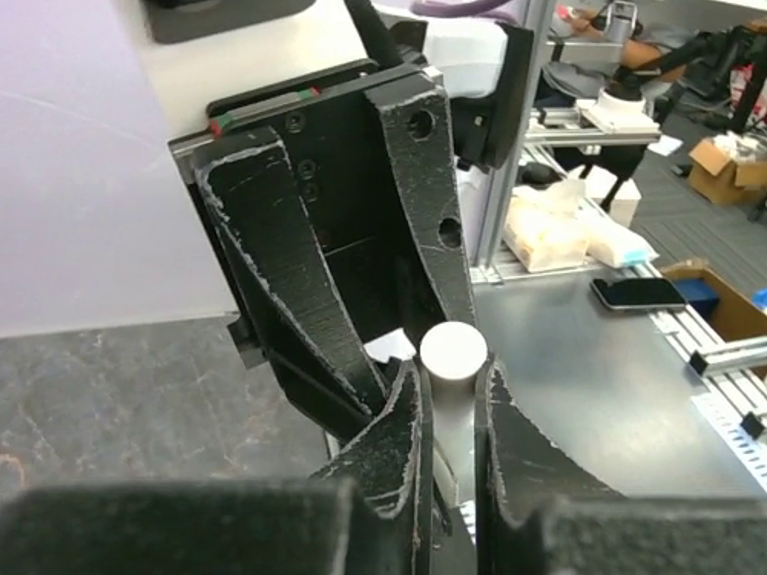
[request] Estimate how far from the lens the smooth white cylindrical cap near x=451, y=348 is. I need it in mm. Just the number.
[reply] 138
